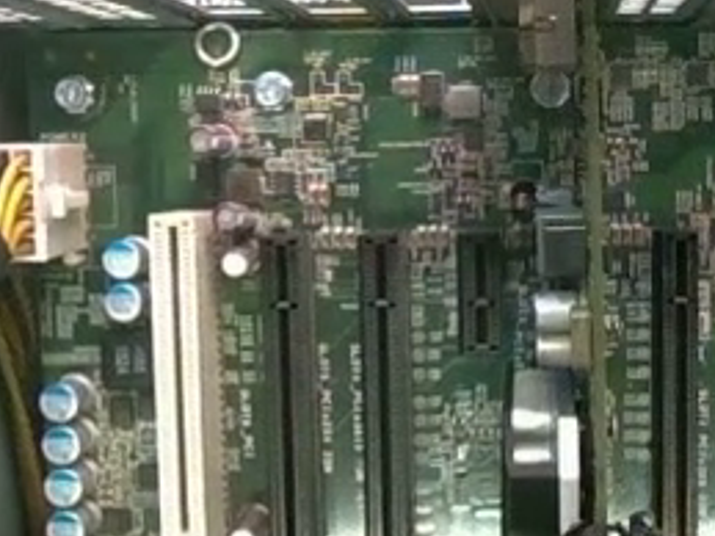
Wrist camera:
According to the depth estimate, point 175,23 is 23cm from the camera.
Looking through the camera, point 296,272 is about 23cm away.
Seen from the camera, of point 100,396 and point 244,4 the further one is point 100,396.
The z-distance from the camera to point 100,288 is 24cm.
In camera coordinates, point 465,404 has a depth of 23cm.
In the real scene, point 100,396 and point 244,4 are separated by 9cm, point to point.
